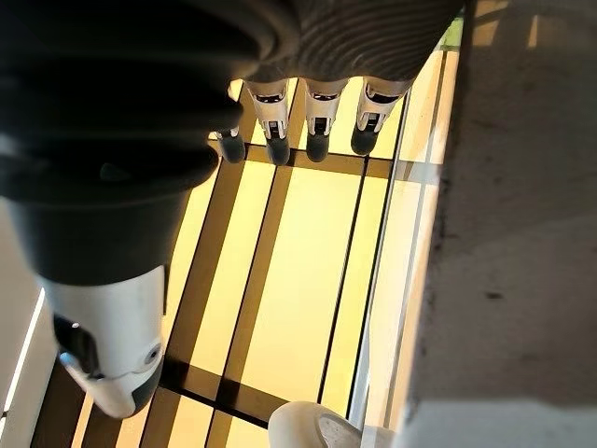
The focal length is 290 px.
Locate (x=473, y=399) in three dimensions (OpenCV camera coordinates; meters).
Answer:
(0.039, 0.033, 0.061)

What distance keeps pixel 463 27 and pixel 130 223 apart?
0.097m

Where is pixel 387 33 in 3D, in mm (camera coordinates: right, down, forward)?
(25, -49, 70)

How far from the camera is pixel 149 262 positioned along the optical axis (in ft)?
0.219

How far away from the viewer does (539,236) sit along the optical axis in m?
0.062

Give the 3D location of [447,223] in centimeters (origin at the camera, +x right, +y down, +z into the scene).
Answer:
(3.8, -0.3, 7.0)

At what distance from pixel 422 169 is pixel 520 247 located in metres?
0.068

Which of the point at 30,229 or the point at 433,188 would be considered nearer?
the point at 30,229

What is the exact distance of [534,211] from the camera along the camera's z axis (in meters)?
0.064

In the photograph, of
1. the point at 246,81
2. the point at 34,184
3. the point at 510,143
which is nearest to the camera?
the point at 34,184

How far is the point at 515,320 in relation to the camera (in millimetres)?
61

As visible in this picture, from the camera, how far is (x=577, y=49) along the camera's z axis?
0.067 m

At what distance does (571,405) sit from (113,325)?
0.313 feet

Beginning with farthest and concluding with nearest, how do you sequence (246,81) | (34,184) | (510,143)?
1. (246,81)
2. (510,143)
3. (34,184)

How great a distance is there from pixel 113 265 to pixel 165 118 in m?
0.032

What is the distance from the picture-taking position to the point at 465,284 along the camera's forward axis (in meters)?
0.066

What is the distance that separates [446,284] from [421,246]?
0.035 ft

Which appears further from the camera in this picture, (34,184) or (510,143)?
(510,143)

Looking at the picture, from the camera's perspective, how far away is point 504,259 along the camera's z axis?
64 mm

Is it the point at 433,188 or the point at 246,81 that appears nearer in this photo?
the point at 433,188

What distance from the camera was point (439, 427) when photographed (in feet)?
0.203

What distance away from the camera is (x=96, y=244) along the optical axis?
2.29 inches

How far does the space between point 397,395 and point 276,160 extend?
0.484 ft
